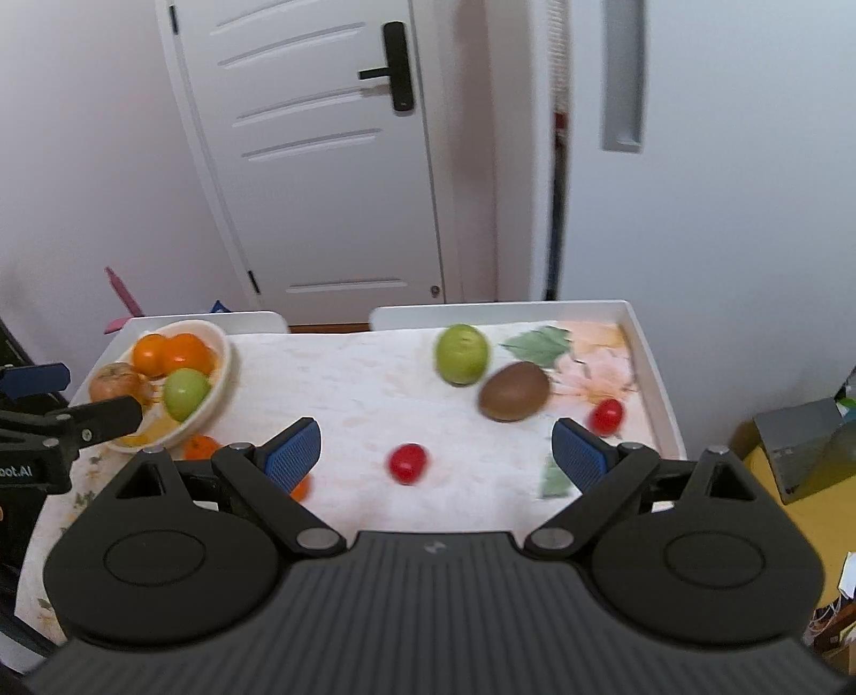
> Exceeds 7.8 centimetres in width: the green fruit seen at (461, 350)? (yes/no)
No
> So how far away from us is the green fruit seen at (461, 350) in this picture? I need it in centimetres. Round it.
35 centimetres
